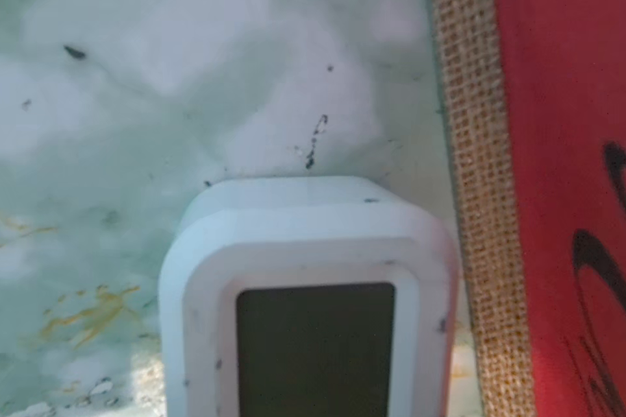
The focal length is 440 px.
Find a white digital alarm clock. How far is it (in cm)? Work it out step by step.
Pixel: (307, 283)
Edges: (167, 394), (445, 394)
Apparent size = 445 - 167 = 278 px
Physical size: about 5.1 cm
Distance = focal length * physical size / apparent size = 440 * 5.1 / 278 = 8.1 cm
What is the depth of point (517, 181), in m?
0.101
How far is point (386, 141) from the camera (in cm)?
10.1
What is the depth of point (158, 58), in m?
0.089
